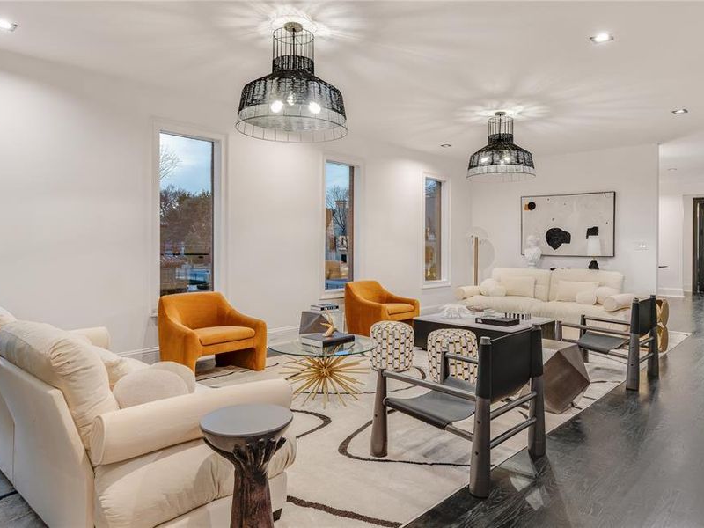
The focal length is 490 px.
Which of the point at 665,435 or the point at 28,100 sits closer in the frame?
the point at 665,435

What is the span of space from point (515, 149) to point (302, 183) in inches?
102

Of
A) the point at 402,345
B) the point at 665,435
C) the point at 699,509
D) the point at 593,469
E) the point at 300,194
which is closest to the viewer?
the point at 699,509

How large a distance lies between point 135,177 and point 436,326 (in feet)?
11.0

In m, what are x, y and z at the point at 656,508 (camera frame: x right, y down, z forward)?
(1.37, 1.10, 2.17)

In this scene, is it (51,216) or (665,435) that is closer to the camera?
(665,435)

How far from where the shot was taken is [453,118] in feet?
19.2

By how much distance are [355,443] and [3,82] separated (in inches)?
156

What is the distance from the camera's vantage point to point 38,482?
2053mm

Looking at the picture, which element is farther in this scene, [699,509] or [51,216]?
[51,216]

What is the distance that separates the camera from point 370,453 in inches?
109

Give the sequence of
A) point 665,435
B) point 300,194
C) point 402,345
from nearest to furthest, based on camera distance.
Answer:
point 665,435 → point 402,345 → point 300,194

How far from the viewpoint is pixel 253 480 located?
1641mm

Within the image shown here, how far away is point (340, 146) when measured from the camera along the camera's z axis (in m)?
6.66

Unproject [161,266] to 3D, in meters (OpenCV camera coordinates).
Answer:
(-1.96, 0.02, 5.14)

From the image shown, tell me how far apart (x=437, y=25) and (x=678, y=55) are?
203cm

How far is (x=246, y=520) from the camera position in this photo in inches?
64.2

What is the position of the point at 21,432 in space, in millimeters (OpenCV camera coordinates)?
(-1403, 716, 2139)

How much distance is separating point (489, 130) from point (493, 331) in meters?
2.74

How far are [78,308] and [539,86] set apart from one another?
4.71 metres

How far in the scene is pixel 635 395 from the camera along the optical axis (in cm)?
385

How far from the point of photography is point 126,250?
4749 mm

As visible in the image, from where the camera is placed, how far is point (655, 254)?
6996 mm
